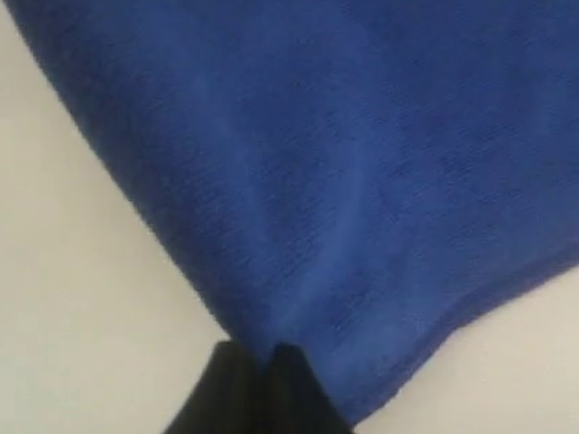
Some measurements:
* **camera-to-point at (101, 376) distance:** 18.4 cm
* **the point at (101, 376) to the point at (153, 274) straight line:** 3.1 cm
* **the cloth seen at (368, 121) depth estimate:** 18.5 cm
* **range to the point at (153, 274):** 18.5 cm
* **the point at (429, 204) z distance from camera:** 18.8 cm
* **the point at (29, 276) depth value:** 18.0 cm
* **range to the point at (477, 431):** 20.1 cm
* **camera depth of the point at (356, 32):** 18.8 cm
